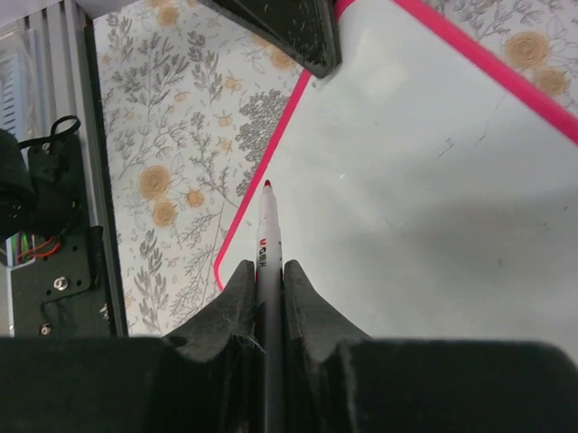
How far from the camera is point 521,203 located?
0.530 feet

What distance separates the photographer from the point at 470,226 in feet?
0.591

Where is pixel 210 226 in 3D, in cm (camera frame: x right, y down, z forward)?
(-8.3, 1.1, 41.1)

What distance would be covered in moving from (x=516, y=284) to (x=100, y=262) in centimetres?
39.8

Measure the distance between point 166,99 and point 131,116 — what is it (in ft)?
0.161

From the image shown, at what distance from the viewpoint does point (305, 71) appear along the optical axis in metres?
0.212

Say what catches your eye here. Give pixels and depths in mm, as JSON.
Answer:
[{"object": "board", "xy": [445, 207], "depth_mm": 185}, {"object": "white marker", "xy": [268, 234], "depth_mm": 153}]

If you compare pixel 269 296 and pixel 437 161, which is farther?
pixel 437 161

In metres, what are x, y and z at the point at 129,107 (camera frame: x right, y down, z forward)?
(-0.195, -0.133, 0.468)

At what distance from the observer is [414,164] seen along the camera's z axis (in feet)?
0.619

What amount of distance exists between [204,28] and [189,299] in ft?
1.062

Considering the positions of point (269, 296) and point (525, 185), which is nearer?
point (269, 296)

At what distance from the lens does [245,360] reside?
8.7 cm

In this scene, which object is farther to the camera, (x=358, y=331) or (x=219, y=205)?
(x=219, y=205)

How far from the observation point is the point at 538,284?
0.553 feet

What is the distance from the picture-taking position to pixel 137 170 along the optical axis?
17.54 inches

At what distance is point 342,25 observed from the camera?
0.190m

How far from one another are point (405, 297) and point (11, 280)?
450 mm
